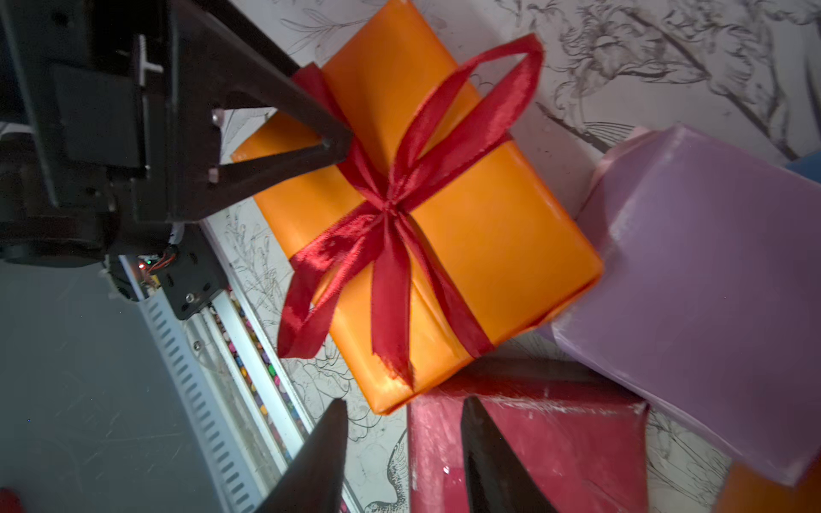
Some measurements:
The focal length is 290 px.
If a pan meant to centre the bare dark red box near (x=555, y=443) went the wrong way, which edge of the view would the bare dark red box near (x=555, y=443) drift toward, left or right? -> right
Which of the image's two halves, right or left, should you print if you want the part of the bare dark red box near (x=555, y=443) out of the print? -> left
